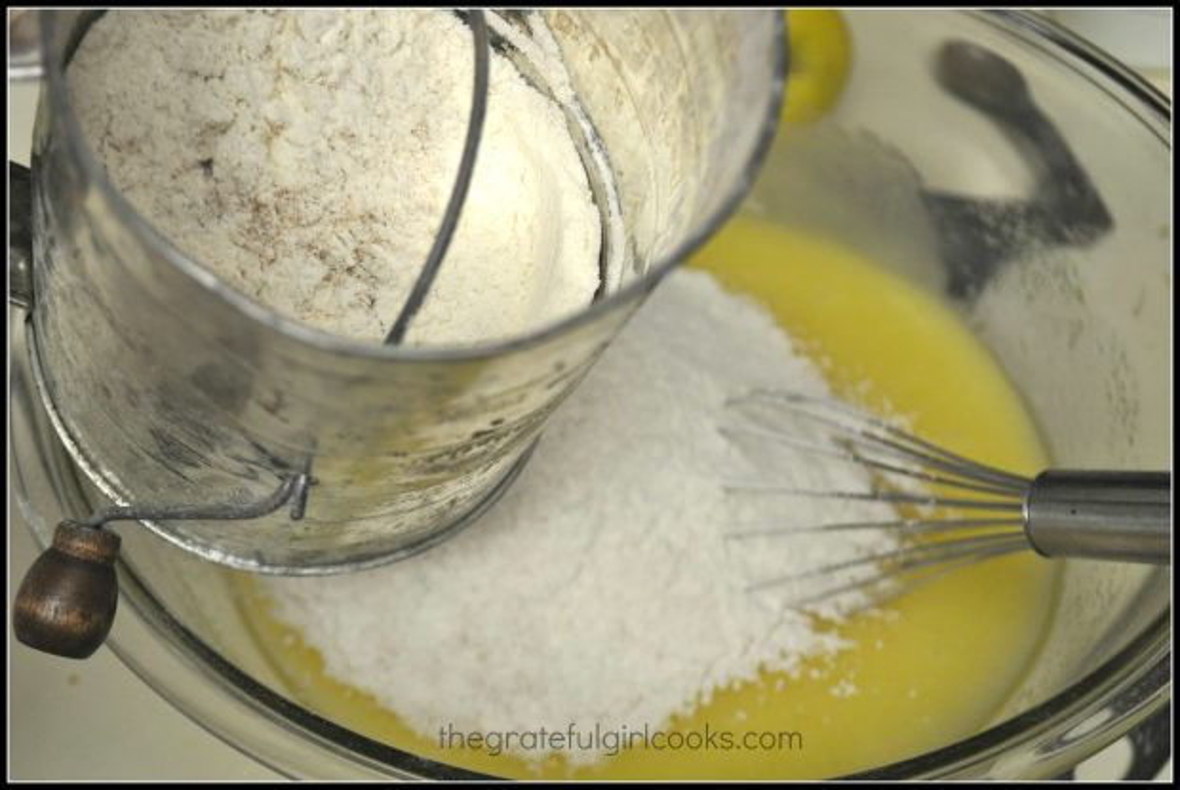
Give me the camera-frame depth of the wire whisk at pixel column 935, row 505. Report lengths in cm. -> 53
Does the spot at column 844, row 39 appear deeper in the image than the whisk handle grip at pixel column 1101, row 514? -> Yes.
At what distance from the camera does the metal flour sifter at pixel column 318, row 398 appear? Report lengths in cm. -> 36
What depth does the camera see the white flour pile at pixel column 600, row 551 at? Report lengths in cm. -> 50
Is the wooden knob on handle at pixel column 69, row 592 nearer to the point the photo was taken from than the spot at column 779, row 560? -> Yes.
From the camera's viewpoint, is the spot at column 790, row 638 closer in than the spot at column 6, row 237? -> No.
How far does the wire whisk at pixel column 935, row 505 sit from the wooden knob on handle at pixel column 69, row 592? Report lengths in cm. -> 22
